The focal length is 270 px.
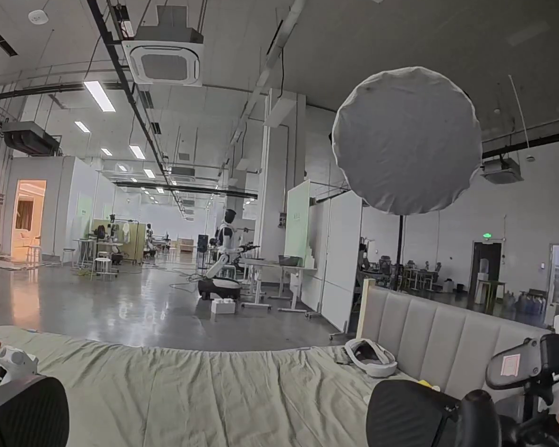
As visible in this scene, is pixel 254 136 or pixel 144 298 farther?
pixel 254 136

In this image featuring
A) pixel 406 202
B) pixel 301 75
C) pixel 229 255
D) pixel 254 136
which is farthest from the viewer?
pixel 254 136

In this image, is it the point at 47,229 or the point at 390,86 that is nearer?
the point at 390,86

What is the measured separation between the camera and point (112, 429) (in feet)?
1.45

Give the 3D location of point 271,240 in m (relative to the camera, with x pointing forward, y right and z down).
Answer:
(6.234, -0.187, 0.392)

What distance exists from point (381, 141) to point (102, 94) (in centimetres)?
452.1

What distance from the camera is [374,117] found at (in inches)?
49.51

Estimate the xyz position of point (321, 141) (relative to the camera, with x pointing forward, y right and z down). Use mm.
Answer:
(7259, 1217, -2259)

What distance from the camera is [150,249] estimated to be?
21.458 ft

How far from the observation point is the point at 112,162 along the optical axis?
670.7 cm

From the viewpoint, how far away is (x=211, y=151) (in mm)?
7815

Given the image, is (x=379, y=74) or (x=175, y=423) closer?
(x=175, y=423)

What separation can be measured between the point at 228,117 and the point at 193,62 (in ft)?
14.60

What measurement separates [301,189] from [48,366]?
4.34 metres

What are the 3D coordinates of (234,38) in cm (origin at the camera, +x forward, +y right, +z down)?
(466.7, -69.8, -380.1)

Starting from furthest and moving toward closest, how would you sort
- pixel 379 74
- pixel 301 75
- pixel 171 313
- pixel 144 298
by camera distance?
pixel 301 75 → pixel 144 298 → pixel 171 313 → pixel 379 74

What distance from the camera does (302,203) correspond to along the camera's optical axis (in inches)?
179.71

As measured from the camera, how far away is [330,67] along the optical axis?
5.32 metres

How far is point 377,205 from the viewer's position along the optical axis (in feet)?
5.03

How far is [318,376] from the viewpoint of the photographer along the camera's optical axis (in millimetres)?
986

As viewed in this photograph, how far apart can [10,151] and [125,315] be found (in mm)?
6361

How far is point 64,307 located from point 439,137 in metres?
3.98

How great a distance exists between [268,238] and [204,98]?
4183mm
